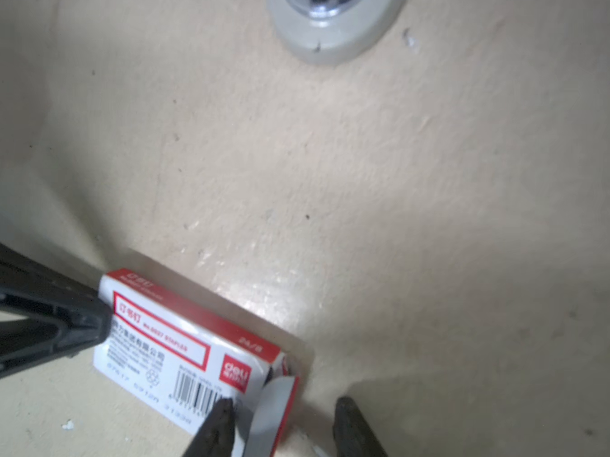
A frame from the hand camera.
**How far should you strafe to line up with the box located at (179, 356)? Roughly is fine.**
3 cm to the left

